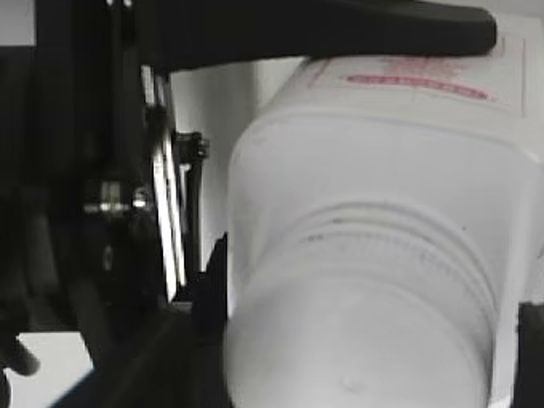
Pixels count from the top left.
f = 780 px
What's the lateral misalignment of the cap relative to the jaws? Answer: Best guess: 2 mm to the right.
